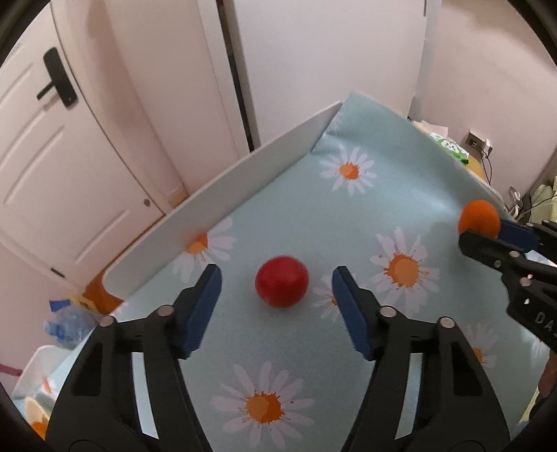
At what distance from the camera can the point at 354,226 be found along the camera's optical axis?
0.518 ft

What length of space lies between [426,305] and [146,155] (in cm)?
109.5

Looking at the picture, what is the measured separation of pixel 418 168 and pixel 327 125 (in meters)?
0.097

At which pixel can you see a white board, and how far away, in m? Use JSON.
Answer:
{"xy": [223, 195], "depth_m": 0.155}

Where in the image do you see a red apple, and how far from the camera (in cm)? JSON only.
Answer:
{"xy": [281, 285], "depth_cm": 11.6}

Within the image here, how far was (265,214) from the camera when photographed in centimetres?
16.9

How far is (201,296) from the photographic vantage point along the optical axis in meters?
0.086

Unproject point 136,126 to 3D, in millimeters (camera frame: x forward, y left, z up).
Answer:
(715, 617, 420)

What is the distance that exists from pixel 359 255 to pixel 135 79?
75.5 cm

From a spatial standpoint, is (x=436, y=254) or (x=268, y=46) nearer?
(x=436, y=254)

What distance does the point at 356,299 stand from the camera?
84 millimetres

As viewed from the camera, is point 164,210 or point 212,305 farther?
point 164,210

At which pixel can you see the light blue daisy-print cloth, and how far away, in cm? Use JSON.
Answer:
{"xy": [350, 216], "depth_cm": 16.3}

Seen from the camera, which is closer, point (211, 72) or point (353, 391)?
point (353, 391)

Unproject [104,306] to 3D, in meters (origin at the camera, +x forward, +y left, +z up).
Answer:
(0.861, 0.975, -0.475)

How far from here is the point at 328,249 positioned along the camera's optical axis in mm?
151

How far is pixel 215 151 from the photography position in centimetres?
30.7

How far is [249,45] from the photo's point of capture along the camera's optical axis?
15.2 centimetres

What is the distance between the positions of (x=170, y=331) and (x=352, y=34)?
0.410m

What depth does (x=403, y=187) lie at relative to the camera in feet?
0.554
